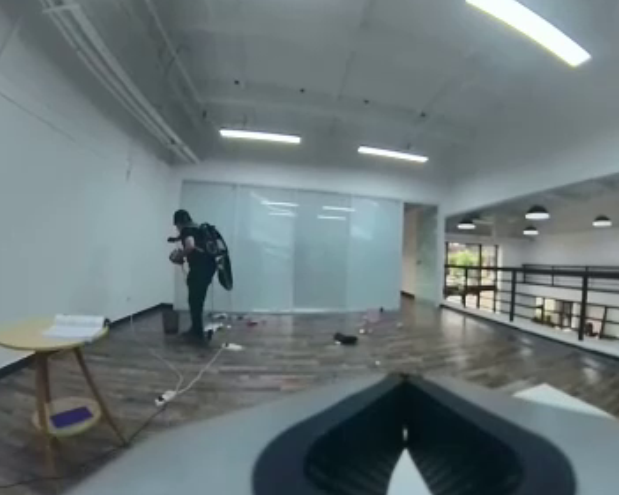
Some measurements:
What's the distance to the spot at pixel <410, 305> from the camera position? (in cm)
Estimated at 508.8 centimetres.
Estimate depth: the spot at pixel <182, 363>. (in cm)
That's 240.1 centimetres.
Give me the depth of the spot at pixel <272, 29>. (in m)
About 2.653 metres.
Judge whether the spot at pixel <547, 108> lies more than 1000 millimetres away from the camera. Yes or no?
yes
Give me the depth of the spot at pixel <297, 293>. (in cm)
The depth is 475.5 centimetres.
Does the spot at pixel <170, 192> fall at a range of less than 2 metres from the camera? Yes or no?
no
